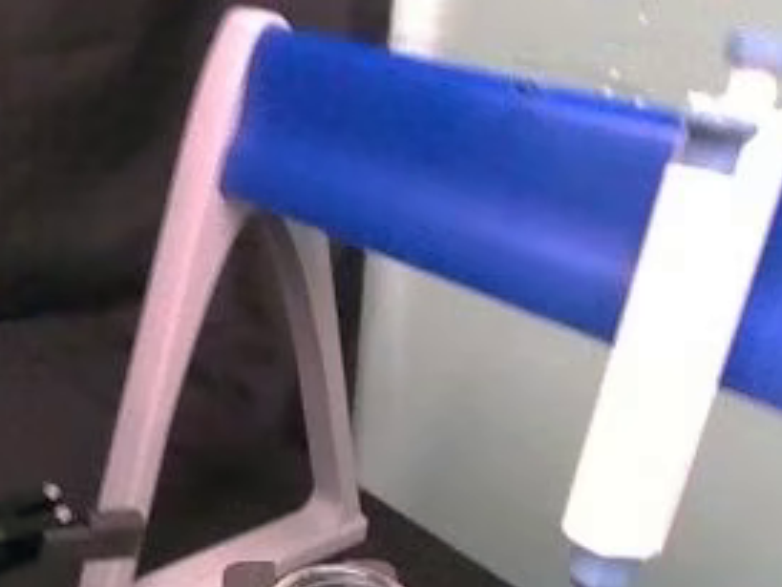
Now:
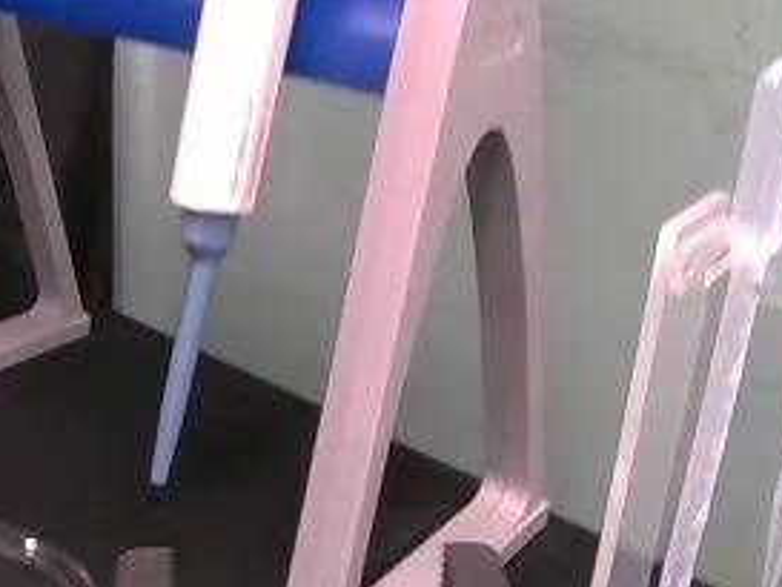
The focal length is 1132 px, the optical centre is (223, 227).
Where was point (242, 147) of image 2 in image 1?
[675, 488]
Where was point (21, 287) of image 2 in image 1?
[294, 473]
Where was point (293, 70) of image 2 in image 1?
[729, 384]
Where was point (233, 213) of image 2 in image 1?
[643, 559]
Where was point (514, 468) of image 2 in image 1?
out of view
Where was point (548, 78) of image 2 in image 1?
out of view
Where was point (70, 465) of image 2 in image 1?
out of view
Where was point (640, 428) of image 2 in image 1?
out of view
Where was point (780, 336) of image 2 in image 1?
out of view
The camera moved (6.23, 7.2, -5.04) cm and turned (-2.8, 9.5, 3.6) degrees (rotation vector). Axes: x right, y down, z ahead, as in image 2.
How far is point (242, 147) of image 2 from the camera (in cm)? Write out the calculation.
Same point in image 1: (675, 488)
Lens distortion: small
Without the rotation = (675, 488) rotated by (2.8, -9.5, -3.6) degrees = (479, 397)
Parallax in y = 397 - 147 = 250 px
Pixels from centre = 397 - 227 = 170 px
Depth = (focal length * move down - pixels from centre * move ahead) / parallax = (1132 * 7.2 - 170 * (-5.04)) / 250 = (8150.4 - (-856.8)) / 250 = 9007.2 / 250 = 36.0 cm
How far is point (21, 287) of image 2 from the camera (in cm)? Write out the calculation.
Same point in image 1: (294, 473)
Lens distortion: small
Without the rotation = (294, 473) rotated by (2.8, -9.5, -3.6) degrees = (120, 417)
Parallax in y = 417 - 287 = 130 px
Pixels from centre = 417 - 227 = 190 px
Depth = (focal length * move down - pixels from centre * move ahead) / parallax = (1132 * 7.2 - 190 * (-5.04)) / 130 = (8150.4 - (-957.6)) / 130 = 9108 / 130 = 70.1 cm
